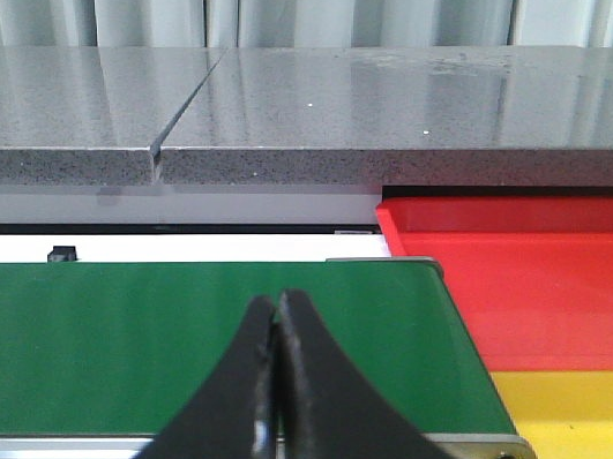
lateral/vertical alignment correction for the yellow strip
18.1 cm to the right; 18.3 cm down
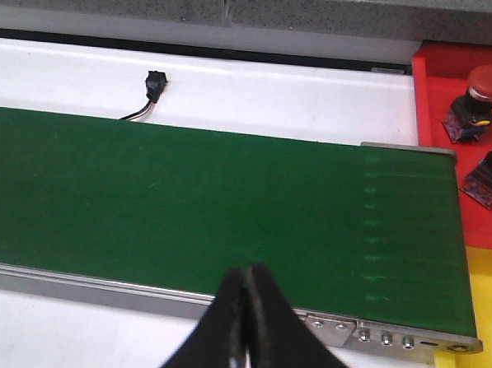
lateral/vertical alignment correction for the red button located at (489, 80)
21.7 cm to the right; 3.3 cm up
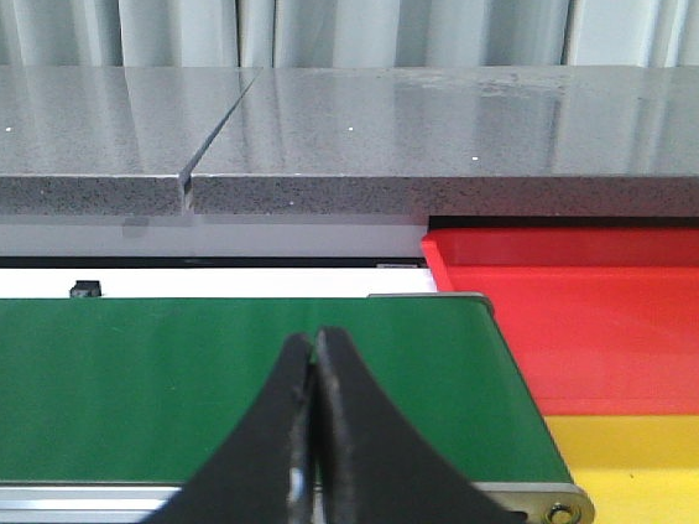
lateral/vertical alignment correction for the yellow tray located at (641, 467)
18.1 cm to the right; 18.3 cm down
